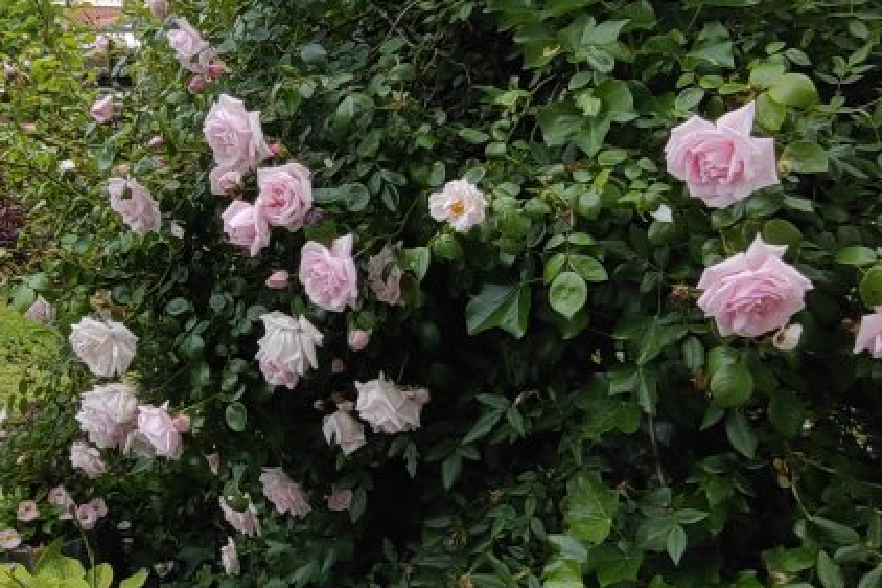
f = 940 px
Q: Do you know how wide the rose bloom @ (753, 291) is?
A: roughly 10 cm
